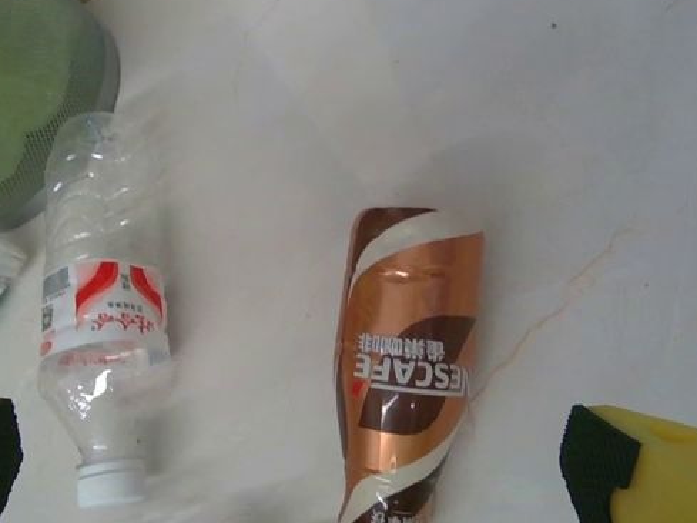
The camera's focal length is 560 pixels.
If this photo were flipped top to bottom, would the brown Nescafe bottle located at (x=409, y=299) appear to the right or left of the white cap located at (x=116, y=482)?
Right.
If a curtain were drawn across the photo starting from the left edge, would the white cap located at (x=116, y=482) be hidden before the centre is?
Yes.
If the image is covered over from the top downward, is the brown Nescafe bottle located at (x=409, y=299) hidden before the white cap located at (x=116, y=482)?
Yes.
